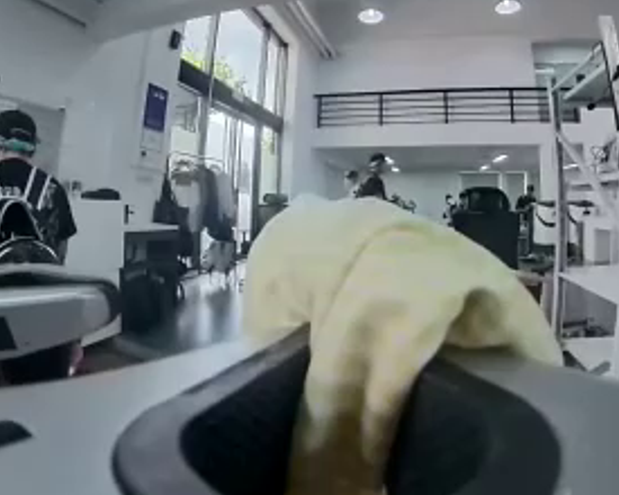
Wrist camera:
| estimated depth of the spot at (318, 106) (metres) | 7.28 |
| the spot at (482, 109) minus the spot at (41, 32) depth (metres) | 4.30 |
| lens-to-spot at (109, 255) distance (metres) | 2.40 |
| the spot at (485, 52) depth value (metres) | 5.92 |
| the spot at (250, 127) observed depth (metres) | 5.67 |
